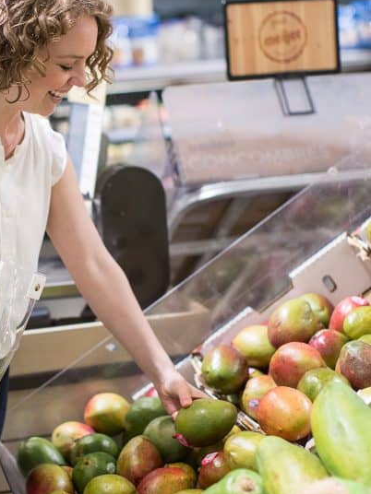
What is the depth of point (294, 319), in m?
1.854
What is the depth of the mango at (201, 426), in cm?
162.7
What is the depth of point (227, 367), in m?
1.814
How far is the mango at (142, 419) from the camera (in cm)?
187.7
